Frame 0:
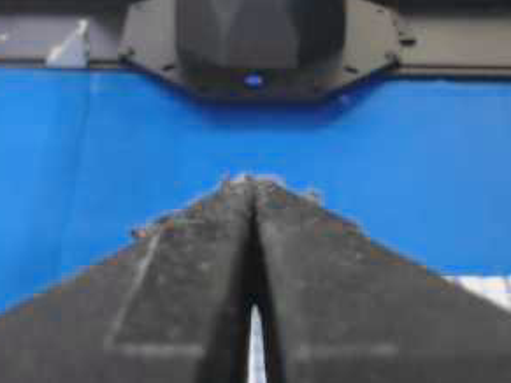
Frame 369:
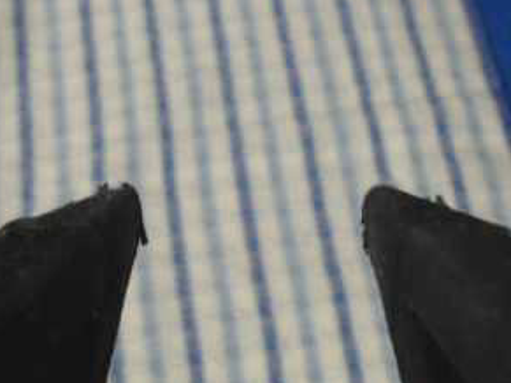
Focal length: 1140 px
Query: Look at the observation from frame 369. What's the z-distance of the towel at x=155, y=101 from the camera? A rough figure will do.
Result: 16 inches, roughly.
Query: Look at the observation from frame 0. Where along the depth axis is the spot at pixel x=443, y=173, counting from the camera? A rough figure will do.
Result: Roughly 28 inches from the viewpoint.
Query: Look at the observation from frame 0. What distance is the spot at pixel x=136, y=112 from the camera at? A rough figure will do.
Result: That's 30 inches.
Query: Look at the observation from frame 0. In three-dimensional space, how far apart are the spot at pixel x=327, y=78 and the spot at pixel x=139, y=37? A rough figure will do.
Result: roughly 6 inches
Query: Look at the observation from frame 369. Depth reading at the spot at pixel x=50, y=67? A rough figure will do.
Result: 16 inches or so.
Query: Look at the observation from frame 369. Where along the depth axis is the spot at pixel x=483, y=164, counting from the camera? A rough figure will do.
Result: Looks like 16 inches.
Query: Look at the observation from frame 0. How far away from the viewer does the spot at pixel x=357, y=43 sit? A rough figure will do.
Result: About 33 inches.
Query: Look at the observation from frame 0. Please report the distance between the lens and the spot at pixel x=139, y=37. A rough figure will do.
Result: Estimated at 33 inches.
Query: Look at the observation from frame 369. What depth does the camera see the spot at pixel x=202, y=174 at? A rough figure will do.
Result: Its depth is about 15 inches.
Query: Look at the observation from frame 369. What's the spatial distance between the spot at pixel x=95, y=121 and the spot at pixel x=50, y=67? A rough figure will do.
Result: Roughly 1 inch in a straight line.
